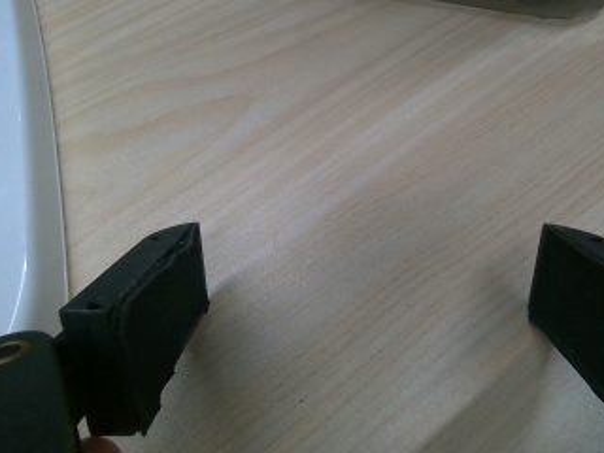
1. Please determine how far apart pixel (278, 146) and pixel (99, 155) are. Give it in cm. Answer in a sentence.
Pixel (99, 155) lies at a distance from pixel (278, 146) of about 5.6 centimetres.
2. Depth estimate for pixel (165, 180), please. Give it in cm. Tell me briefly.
Along the camera's viewing axis, pixel (165, 180) is 12.7 centimetres out.
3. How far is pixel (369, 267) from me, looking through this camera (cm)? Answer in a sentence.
From where the picture was taken, pixel (369, 267) is about 10.9 centimetres away.
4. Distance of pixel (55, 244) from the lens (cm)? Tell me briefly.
The image puts pixel (55, 244) at a depth of 11.6 centimetres.
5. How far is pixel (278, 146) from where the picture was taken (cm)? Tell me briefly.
Pixel (278, 146) is at a depth of 13.0 centimetres.
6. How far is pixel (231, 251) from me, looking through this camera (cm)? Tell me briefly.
In camera coordinates, pixel (231, 251) has a depth of 11.5 centimetres.
